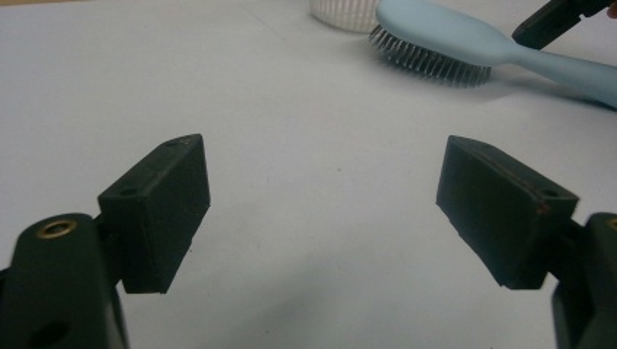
[request] Tell me how far into the scene pixel (536, 16) sits, measured from the camera. Give it in cm. Roughly is fine.
[reply] 26
[request] Check if the hairbrush at (437, 39) is closer to camera than pixel (310, 261). Write 1 for yes and 0 for no.
[reply] 0
[request] what's the real distance pixel (242, 146) to pixel (267, 35)
Give it in cm. Roughly is fine.
[reply] 17
[request] What depth does the camera see pixel (590, 162) at (cm)? Roughly is fine.
[reply] 22
[request] Camera-to-pixel (402, 304) range (cm)? Roughly is fine.
[reply] 13
[request] Which has the lower depth value, pixel (242, 146) or pixel (182, 82)?
[reply] pixel (242, 146)
[request] How far off is pixel (267, 35) from whoever took this picture (cm)? Roughly is fine.
[reply] 31
[request] Between pixel (182, 82) and the hairbrush at (437, 39), how far is it (cm)? Roughly is fine.
[reply] 20
